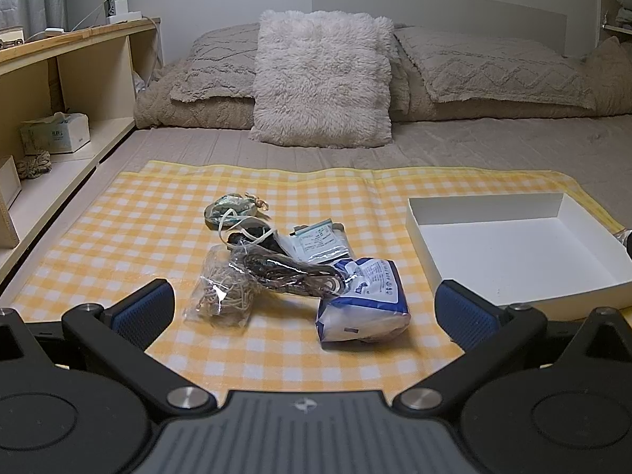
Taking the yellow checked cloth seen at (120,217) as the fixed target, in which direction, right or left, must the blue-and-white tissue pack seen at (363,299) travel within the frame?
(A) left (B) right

(A)

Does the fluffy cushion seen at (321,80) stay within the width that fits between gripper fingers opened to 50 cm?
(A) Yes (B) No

(A)

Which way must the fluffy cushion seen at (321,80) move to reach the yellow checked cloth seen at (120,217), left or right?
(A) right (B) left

(B)

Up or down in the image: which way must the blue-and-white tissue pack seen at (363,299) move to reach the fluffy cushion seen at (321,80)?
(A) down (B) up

(B)

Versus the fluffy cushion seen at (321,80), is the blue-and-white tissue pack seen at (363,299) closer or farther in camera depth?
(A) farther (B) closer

(B)

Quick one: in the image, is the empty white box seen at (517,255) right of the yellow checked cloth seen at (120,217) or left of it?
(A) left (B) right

(B)

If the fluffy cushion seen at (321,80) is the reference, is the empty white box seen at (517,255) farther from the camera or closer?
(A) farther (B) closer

(B)

